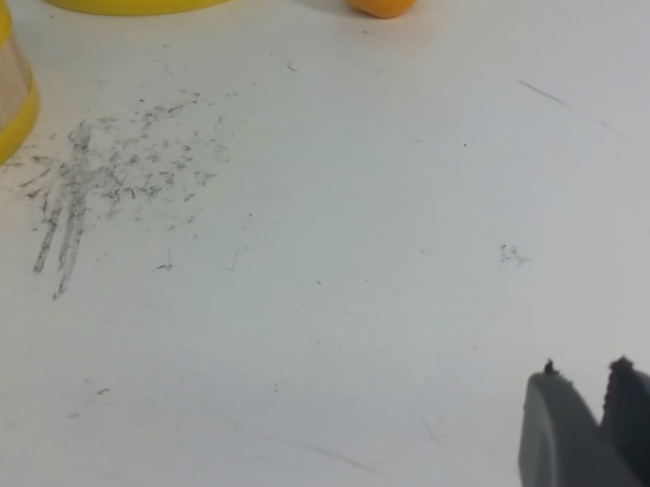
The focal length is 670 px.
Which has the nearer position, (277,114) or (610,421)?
(610,421)

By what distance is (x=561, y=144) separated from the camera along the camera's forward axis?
0.388m

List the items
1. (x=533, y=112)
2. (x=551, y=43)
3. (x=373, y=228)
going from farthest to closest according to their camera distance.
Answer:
1. (x=551, y=43)
2. (x=533, y=112)
3. (x=373, y=228)

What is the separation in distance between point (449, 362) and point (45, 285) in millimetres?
187

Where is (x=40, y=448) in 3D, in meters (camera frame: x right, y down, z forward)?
(-0.105, 0.076, 0.249)

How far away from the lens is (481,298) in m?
0.299

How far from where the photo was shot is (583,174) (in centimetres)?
36.6

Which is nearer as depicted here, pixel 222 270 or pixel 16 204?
pixel 222 270

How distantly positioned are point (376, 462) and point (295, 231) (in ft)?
0.437

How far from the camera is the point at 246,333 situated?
0.288m

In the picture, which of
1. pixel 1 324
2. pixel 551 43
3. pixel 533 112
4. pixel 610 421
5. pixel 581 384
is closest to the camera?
pixel 610 421

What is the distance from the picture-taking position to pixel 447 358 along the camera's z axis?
0.274 metres

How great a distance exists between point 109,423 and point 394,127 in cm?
24.0

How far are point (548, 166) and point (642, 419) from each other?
297mm

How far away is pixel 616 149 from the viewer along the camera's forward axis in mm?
382

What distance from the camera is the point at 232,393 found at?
0.265 metres

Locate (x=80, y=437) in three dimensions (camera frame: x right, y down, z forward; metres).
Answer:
(-0.092, 0.073, 0.252)

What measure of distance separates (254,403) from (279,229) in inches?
4.12

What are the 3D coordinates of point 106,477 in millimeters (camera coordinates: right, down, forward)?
(-78, 84, 239)

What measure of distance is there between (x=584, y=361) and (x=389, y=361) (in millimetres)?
78

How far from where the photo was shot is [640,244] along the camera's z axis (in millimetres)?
322

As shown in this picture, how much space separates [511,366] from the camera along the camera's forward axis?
27.0 cm

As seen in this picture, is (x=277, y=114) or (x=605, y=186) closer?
(x=605, y=186)
